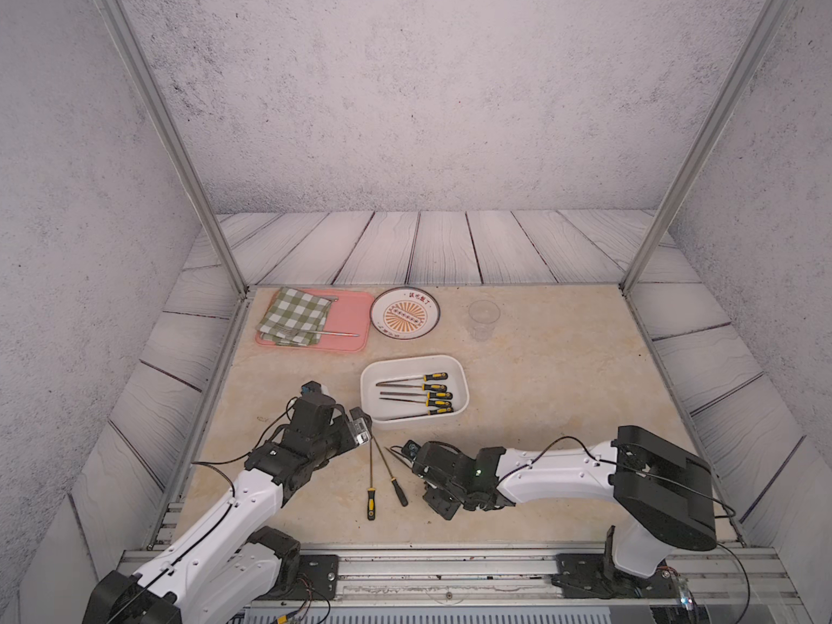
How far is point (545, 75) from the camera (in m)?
0.837
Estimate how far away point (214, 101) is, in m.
0.870
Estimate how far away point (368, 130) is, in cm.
92.2
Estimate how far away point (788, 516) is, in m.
0.748
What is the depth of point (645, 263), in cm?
117.6
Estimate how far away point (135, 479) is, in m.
0.805
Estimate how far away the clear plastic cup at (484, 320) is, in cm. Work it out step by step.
Edge pixels: (484, 299), (484, 340)
True size ≈ 11.0 cm
Apparent size = 340 - 299 = 41 px
Focal length ≈ 410 px
Depth = focal length * true size / apparent size = 410 * 11.0 / 41 = 110.0 cm
